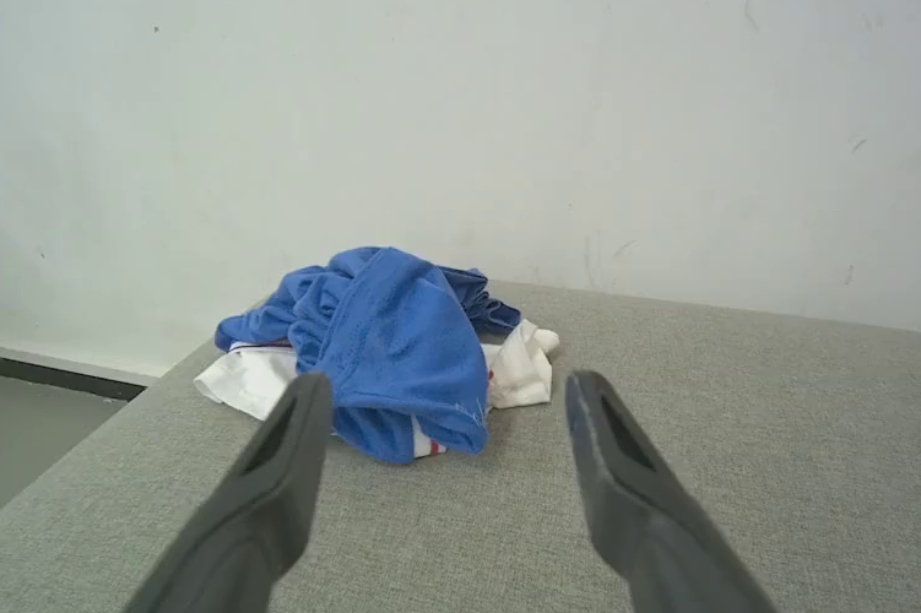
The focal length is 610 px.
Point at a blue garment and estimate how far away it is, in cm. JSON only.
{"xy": [379, 315], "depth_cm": 32.5}
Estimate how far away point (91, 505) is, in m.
0.33
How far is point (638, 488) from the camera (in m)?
0.07
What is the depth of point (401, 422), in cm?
32.3
